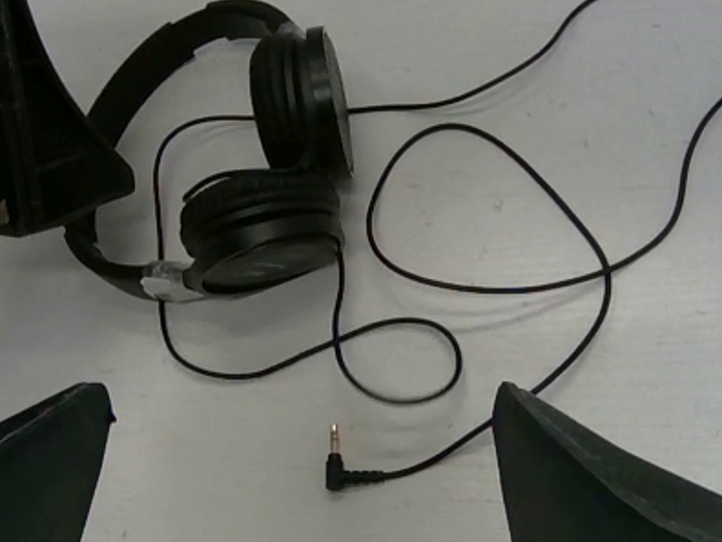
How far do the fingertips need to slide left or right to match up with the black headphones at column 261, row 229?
0.021 m left, more or less.
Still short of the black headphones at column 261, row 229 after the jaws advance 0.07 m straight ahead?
yes
